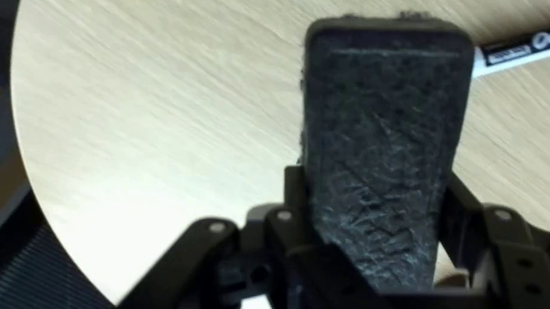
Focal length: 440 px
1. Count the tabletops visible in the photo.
There is one tabletop.
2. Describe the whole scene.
A dark, rough-surfaced block with rounded corners sits at the gripper's jaws, above a pale wood-grain table with a curved edge. Part of a white pen-like object with a black label shows at the right, and dark areas lie beyond the table on the left.
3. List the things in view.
Black gripper, dark block, pale table, white marker
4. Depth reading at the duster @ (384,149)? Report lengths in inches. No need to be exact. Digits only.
5
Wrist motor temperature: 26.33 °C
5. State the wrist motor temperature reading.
26.33 °C
